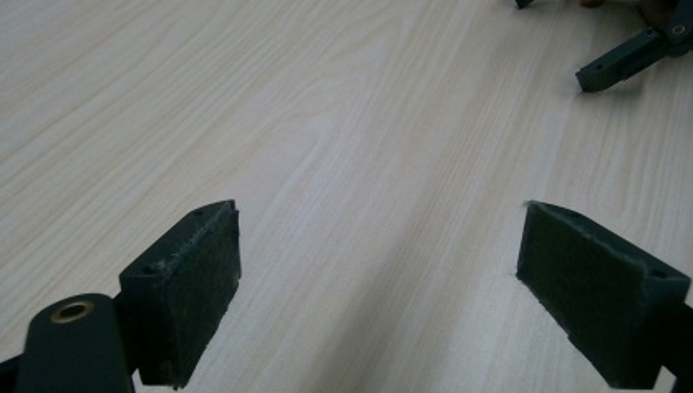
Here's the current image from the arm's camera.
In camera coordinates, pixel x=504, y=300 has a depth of 162 millimeters.
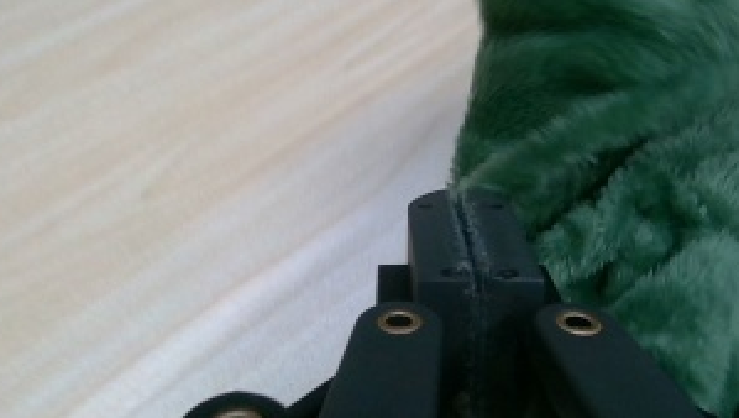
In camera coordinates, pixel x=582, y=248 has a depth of 109 millimeters.
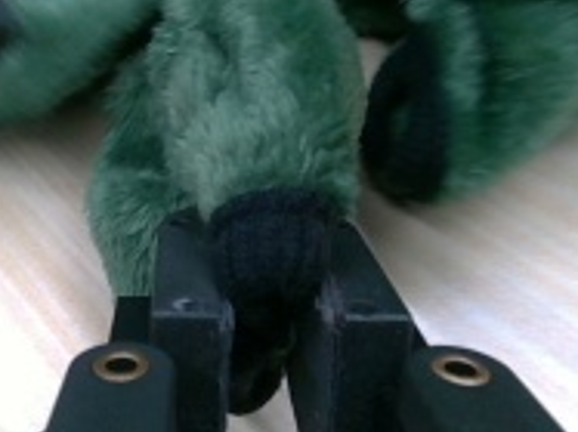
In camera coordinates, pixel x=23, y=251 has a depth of 143 millimeters.
